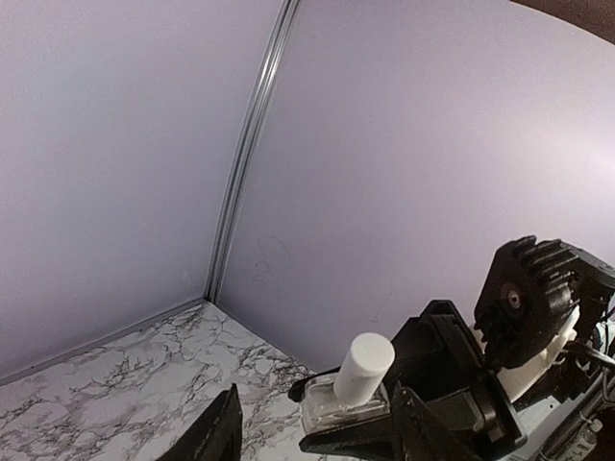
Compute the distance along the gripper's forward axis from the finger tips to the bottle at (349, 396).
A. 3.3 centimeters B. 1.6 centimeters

B

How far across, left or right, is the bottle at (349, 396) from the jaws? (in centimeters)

right 1.3 centimeters

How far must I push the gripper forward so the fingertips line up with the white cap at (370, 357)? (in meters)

0.014 meters

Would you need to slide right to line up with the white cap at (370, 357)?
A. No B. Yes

B

